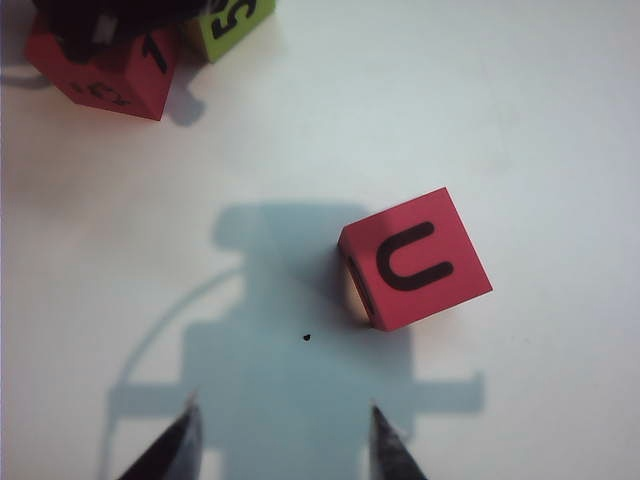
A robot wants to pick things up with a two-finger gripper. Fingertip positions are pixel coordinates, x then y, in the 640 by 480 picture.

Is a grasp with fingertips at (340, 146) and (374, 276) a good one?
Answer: No

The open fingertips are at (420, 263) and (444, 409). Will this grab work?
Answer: No

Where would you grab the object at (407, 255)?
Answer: [[375, 206], [428, 328]]

